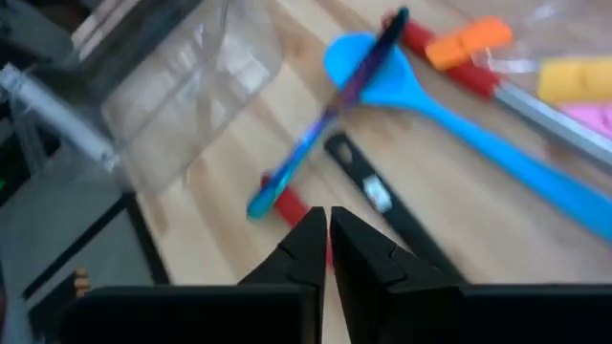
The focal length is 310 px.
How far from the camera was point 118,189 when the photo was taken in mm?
354

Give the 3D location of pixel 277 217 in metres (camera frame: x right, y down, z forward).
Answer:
(-0.024, 0.041, 0.288)

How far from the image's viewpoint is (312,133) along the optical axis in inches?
11.09

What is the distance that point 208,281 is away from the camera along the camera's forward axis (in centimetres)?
29.9

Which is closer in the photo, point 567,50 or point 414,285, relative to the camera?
point 414,285

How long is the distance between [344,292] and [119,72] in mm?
475

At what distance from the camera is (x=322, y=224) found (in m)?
0.091

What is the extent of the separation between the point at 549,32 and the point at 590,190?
128 millimetres

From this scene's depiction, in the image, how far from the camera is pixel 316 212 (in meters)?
0.099

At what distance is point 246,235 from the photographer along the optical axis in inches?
11.67

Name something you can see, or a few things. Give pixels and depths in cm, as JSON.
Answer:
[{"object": "black flat handle", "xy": [383, 206], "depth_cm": 24.6}, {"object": "blue long-handled plastic spoon", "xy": [459, 120], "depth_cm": 23.4}]

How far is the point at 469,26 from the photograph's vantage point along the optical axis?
25.5cm

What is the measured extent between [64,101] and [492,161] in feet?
1.488

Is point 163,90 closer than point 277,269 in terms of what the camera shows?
No

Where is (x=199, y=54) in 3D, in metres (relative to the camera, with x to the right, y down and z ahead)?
(-0.129, -0.146, 0.384)

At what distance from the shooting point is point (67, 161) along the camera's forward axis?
31.1 cm

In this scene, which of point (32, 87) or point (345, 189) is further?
point (32, 87)
